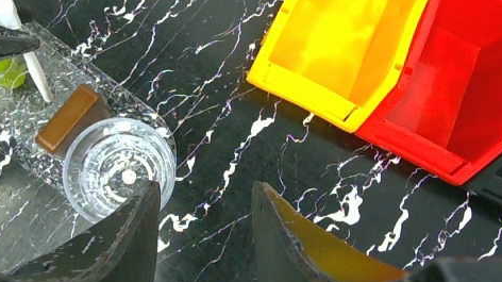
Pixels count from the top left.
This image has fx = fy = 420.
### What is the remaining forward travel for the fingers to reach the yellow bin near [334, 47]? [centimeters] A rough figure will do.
29 centimeters from the fingertips.

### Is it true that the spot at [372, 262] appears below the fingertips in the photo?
Yes.

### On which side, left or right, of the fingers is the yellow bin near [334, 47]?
Right!

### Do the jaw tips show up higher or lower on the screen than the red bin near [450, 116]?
The jaw tips are lower in the image.

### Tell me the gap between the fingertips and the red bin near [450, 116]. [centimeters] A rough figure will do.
Around 40 centimeters, I'd say.

